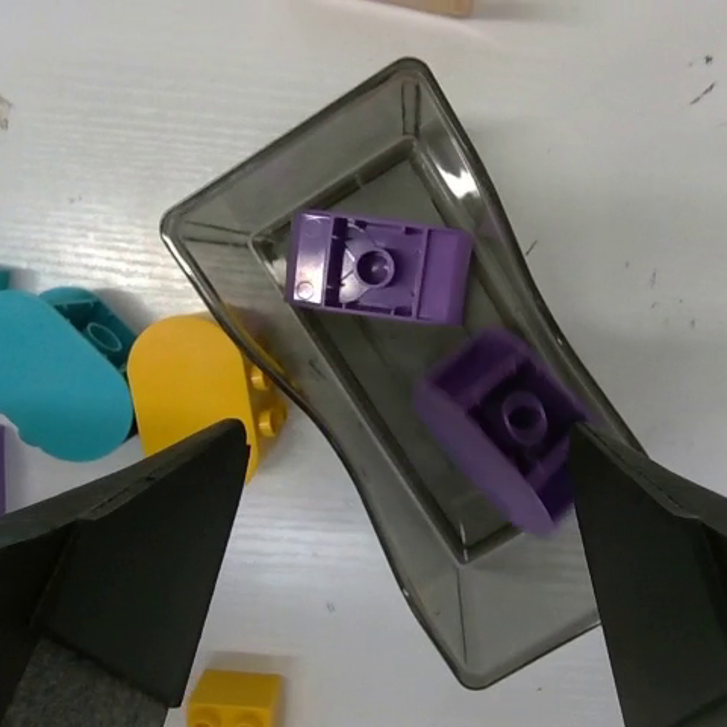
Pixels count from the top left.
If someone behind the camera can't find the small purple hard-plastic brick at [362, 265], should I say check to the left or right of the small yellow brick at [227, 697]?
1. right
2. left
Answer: 1. right
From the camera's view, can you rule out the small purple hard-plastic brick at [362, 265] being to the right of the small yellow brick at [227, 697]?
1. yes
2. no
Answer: 2. no
